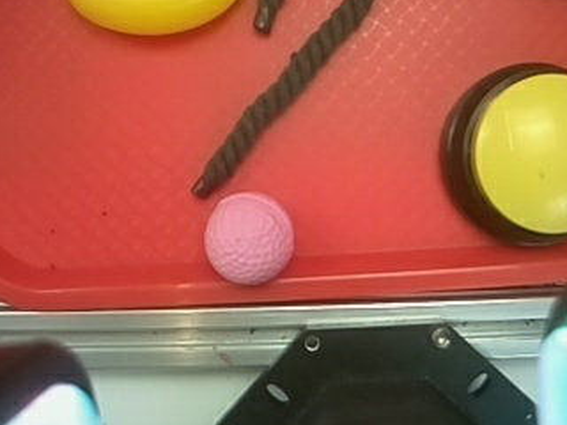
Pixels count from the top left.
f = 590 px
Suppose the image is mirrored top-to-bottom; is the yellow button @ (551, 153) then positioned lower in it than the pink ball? yes
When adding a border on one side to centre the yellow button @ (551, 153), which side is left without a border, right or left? left
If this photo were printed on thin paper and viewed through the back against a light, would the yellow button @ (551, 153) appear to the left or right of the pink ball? left
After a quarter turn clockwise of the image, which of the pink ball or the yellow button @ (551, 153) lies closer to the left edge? the pink ball
